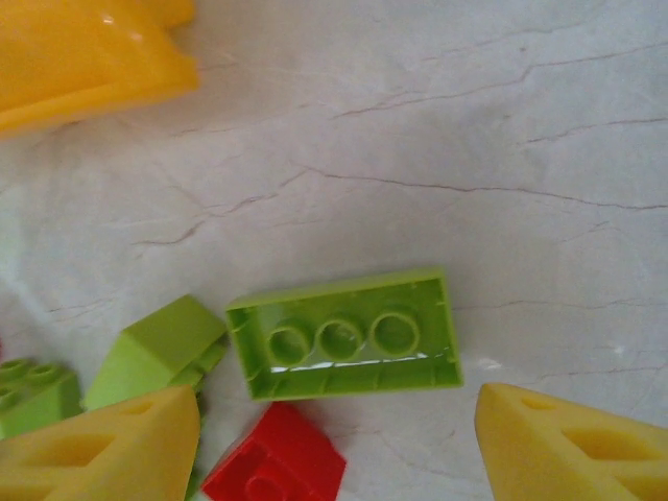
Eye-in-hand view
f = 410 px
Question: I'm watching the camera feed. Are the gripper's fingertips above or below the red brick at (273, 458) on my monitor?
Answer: above

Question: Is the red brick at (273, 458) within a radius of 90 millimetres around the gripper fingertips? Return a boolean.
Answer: true

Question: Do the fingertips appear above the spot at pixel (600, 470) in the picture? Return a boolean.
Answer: true

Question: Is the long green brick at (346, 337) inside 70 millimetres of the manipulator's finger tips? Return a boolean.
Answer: true

